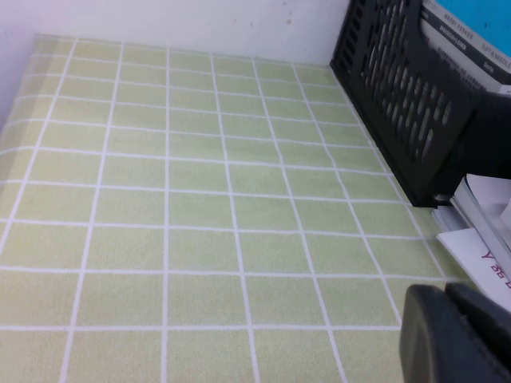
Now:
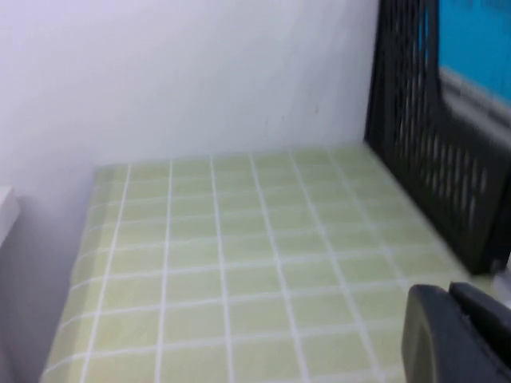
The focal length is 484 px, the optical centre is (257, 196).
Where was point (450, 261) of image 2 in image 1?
[395, 191]
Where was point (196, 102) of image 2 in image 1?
out of view
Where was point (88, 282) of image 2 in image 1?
[16, 149]
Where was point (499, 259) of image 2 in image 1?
[444, 193]
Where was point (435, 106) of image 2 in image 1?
[414, 32]
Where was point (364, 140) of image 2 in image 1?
[331, 64]
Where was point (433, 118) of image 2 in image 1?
[409, 45]
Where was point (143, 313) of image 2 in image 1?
[75, 189]
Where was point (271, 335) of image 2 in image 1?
[211, 231]
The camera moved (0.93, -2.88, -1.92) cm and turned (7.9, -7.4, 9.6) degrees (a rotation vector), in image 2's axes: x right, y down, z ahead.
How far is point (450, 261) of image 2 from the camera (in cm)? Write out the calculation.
In image 1: (395, 191)
Lens distortion: small
Without the rotation = (395, 191) rotated by (-7.9, 7.4, -9.6) degrees = (469, 229)
Shift in y = 229 - 261 = -32 px
Pixels from centre = 229 - 196 = 33 px
Depth = (focal length * move down - pixels from centre * move ahead) / shift = (484 * (-2.88) - 33 * (-1.92)) / (-32) = (-1393.92 - (-63.36)) / (-32) = -1330.56 / (-32) = 41.6 cm
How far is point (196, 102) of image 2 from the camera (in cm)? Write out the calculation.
In image 1: out of view, so can't triangulate
Depth by eye ~ 58.4 cm
